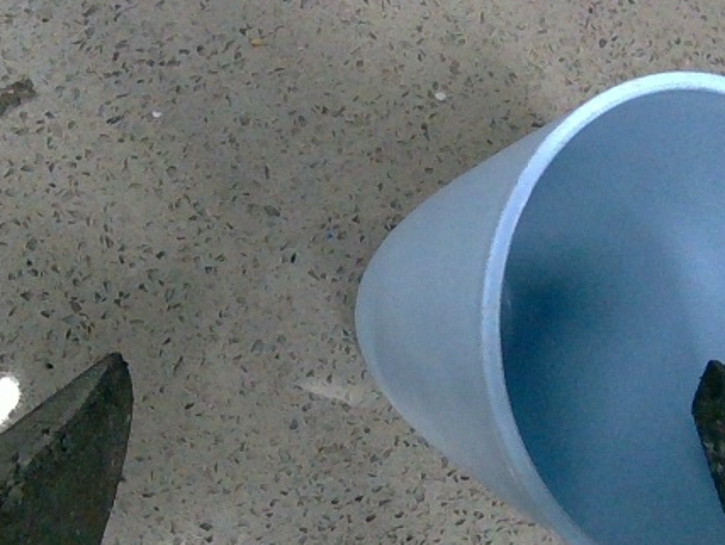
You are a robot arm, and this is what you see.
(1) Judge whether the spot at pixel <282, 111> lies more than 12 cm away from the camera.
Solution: Yes
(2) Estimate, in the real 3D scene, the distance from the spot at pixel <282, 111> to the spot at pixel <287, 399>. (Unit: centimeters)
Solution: 8.0
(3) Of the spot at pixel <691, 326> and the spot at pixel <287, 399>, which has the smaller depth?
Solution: spot at pixel <691, 326>
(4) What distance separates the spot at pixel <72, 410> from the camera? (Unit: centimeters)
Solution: 8.4
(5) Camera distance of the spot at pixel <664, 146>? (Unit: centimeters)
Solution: 12.4
